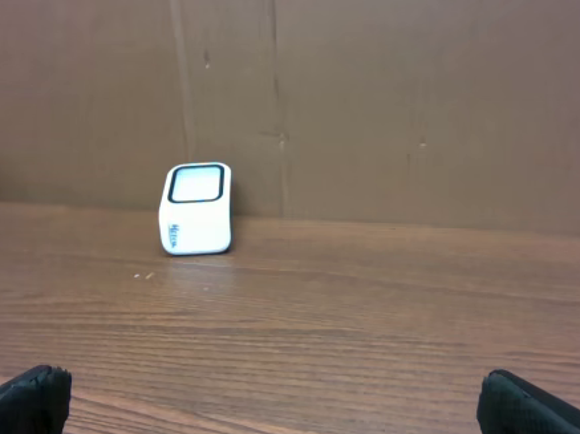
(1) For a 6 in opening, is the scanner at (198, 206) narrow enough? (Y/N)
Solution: Y
